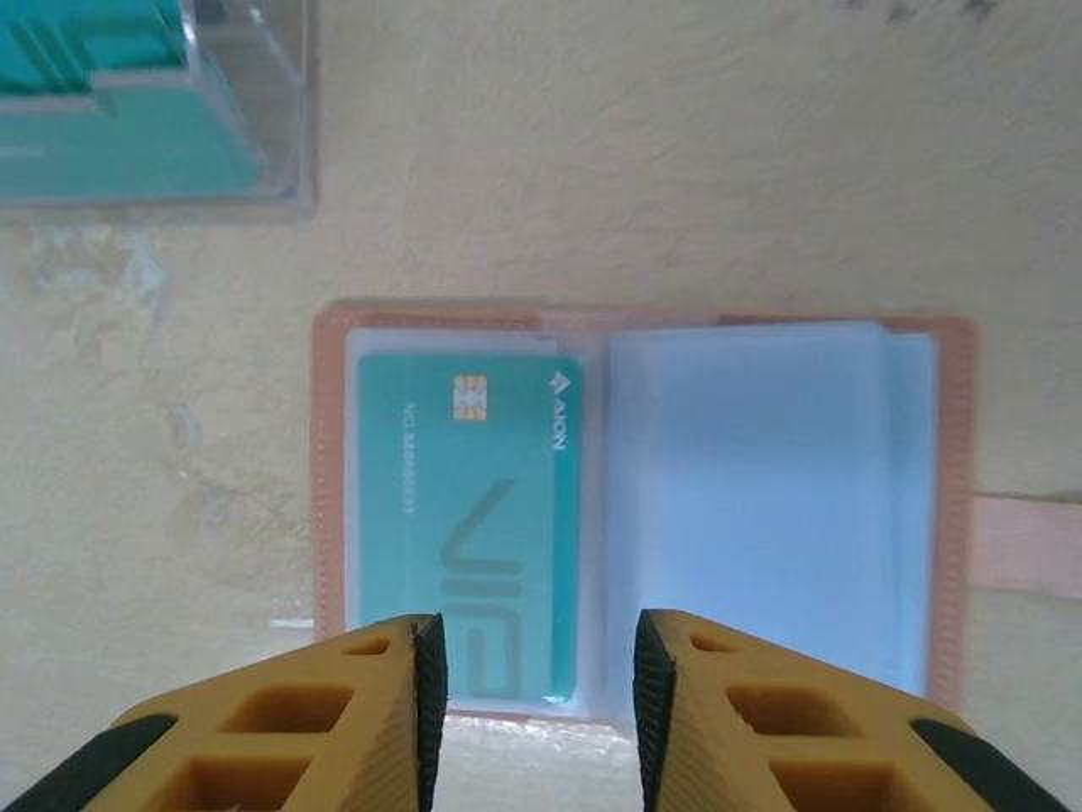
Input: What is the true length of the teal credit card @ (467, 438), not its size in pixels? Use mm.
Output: 85 mm
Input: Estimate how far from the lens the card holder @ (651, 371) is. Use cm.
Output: 16.3 cm
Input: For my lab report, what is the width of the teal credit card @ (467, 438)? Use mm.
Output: 55 mm
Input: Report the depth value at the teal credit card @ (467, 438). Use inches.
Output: 6.4 in
